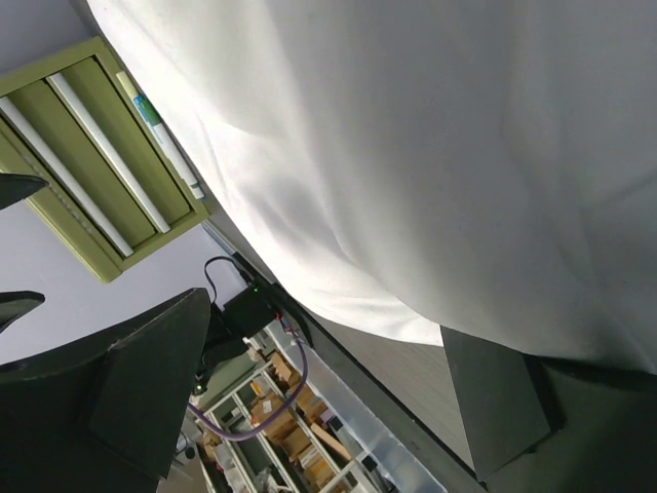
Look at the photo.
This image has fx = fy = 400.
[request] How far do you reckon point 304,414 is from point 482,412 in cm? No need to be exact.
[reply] 412 centimeters
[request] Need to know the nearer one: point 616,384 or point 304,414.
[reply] point 616,384
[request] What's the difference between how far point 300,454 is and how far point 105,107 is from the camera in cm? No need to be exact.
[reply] 314 centimeters
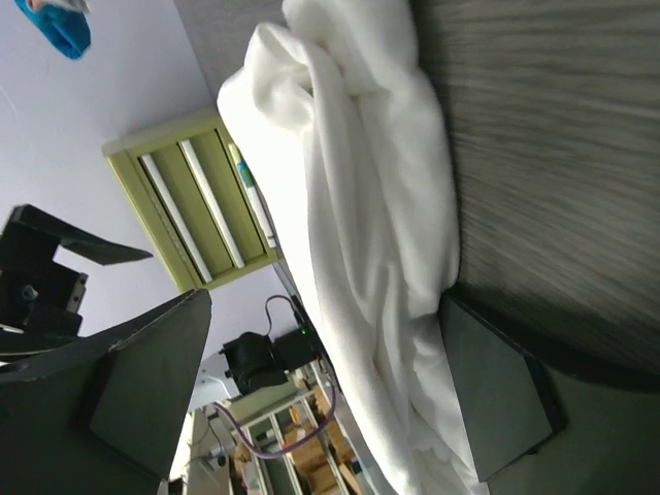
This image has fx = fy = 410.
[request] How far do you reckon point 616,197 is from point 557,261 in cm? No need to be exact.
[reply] 2 centimeters
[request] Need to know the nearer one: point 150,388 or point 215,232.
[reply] point 150,388
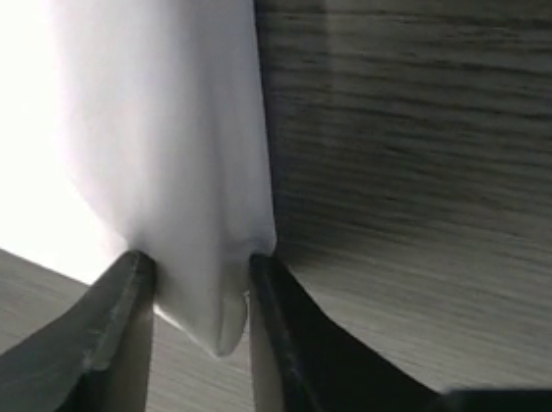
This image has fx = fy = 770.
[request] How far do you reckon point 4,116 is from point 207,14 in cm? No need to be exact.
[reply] 6 centimeters
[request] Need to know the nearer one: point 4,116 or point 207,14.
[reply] point 207,14
